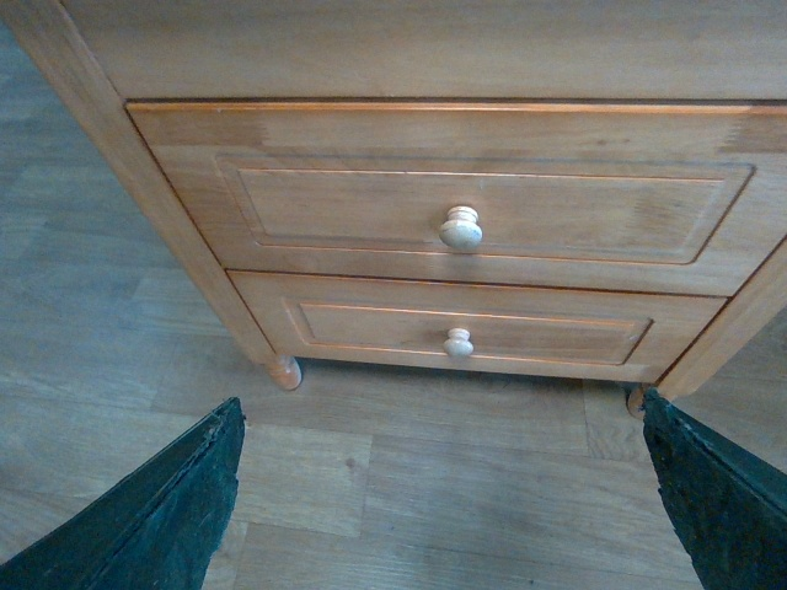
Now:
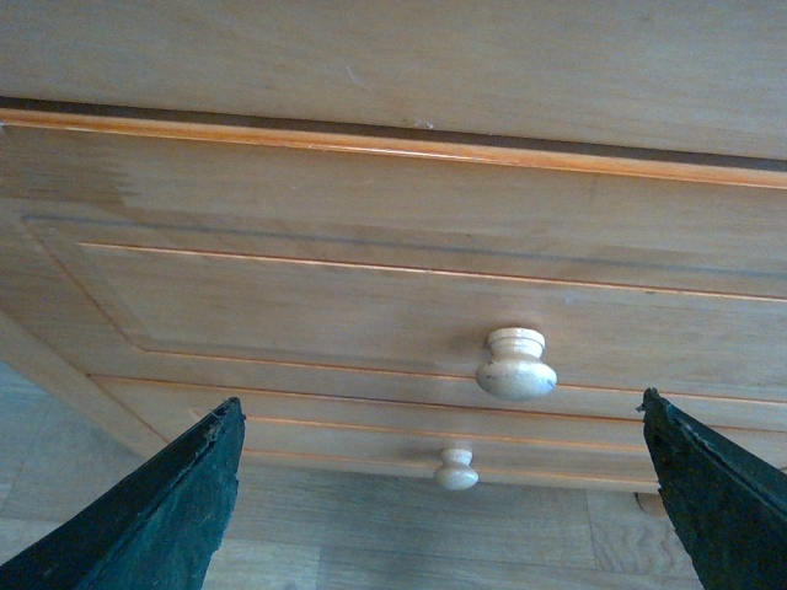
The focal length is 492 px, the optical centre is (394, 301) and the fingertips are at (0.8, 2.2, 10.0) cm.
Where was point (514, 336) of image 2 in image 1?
[458, 210]
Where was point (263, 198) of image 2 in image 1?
[325, 136]
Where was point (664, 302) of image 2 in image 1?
[533, 183]
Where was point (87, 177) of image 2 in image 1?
[248, 131]
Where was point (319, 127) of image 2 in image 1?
[346, 99]
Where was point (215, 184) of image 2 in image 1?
[303, 131]
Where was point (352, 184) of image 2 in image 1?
[362, 125]
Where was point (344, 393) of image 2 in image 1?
[375, 274]
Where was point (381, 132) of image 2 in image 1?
[372, 99]
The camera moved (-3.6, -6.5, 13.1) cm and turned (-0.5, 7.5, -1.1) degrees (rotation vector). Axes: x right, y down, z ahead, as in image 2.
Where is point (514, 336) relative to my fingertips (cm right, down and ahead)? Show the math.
In image 1: (458, 210)
Lens distortion: small
Without the rotation = (458, 210) rotated by (0.5, -7.5, 1.1) degrees = (395, 207)
Parallax in y = 207 − 336 = -129 px
Pixels from centre = 207 − 301 = -94 px
Depth = (focal length × move down − pixels from centre × move ahead) ÷ parallax = (492 × (-6.5) − (-94) × 13.1) ÷ (-129) = (-3198 − (-1231.4)) ÷ (-129) = -1966.6 ÷ (-129) = 15.2 cm
Right of the camera = (x − centre x) × depth ÷ focal length = (514 − 394) × 15.2 ÷ 492 = 3.7 cm
Down from the camera = (y − centre y) × depth ÷ focal length = (336 − 301) × 15.2 ÷ 492 = 1.1 cm
Offset = (right, down, depth) − fingertips = (3.7, 1.1, 15.2) − (0.8, 2.2, 10.0) = (2.9, -1.1, 5.2) cm
Is that point where the fingertips would close? no
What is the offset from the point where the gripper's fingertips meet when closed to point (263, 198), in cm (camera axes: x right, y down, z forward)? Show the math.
In image 1: (325, 136)
Lens distortion: small
Without the rotation = (325, 136) rotated by (0.5, -7.5, 1.1) degrees = (261, 125)
Parallax in y = 125 − 198 = -73 px
Pixels from centre = 125 − 301 = -176 px
Depth = (focal length × move down − pixels from centre × move ahead) ÷ parallax = (492 × (-6.5) − (-176) × 13.1) ÷ (-73) = (-3198 − (-2305.6)) ÷ (-73) = -892.4 ÷ (-73) = 12.2 cm
Right of the camera = (x − centre x) × depth ÷ focal length = (263 − 394) × 12.2 ÷ 492 = -3.2 cm
Down from the camera = (y − centre y) × depth ÷ focal length = (198 − 301) × 12.2 ÷ 492 = -2.6 cm
Offset = (right, down, depth) − fingertips = (-3.2, -2.6, 12.2) − (0.8, 2.2, 10.0) = (-4.0, -4.8, 2.2) cm
Is that point where the fingertips would close? no
